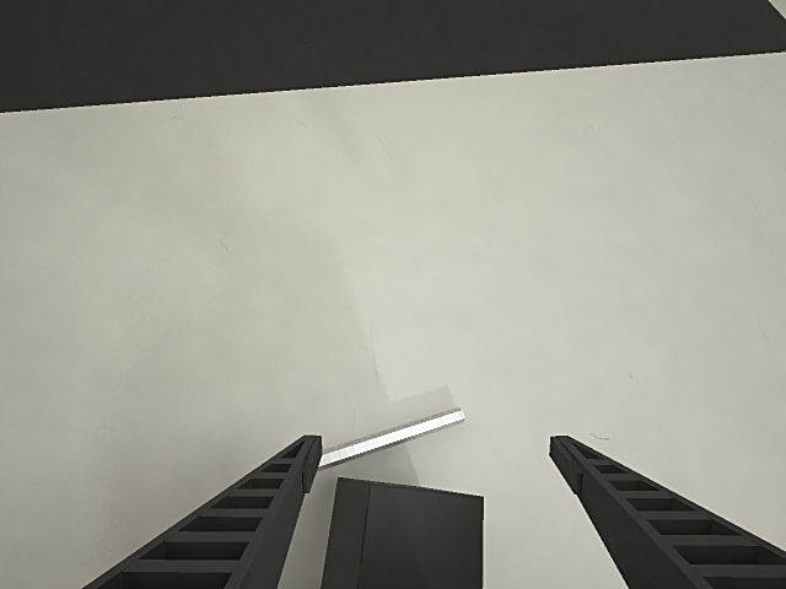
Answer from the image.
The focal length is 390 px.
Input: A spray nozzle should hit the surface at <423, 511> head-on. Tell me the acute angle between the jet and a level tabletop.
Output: 90°
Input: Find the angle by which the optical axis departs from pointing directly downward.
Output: 28°
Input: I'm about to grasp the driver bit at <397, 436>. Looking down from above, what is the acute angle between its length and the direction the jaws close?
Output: 17°
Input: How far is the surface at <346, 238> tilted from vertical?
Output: 90°
